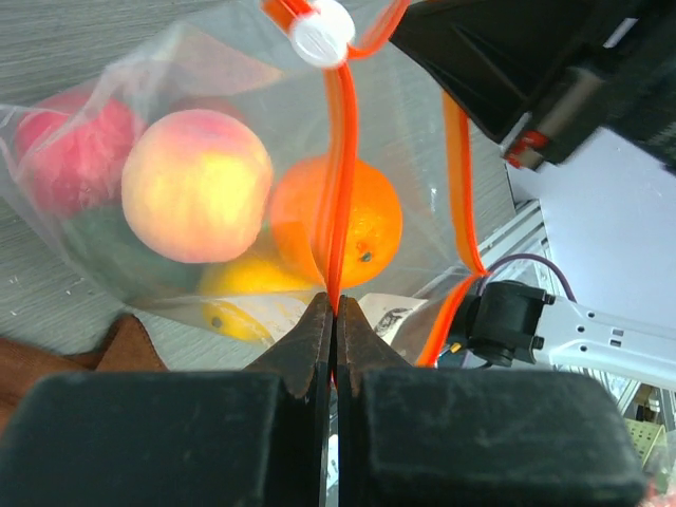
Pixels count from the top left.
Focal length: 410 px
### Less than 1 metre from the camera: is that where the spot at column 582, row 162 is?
Yes.

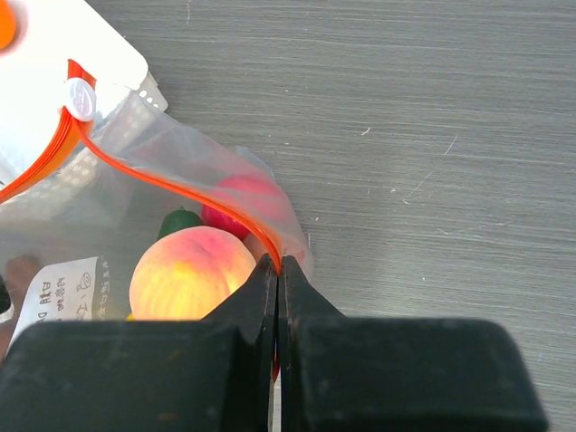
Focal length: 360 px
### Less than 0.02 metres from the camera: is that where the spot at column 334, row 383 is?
No.

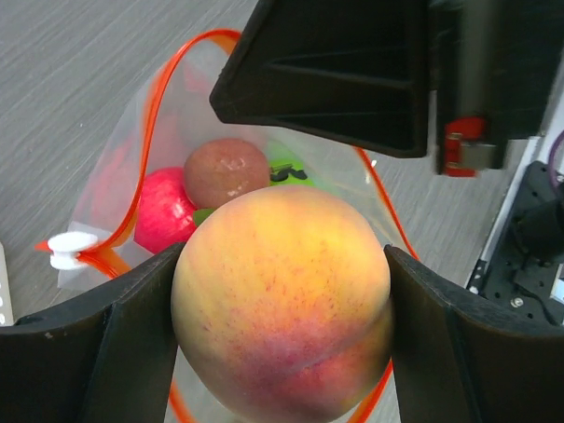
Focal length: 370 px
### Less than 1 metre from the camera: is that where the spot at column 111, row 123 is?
Yes.

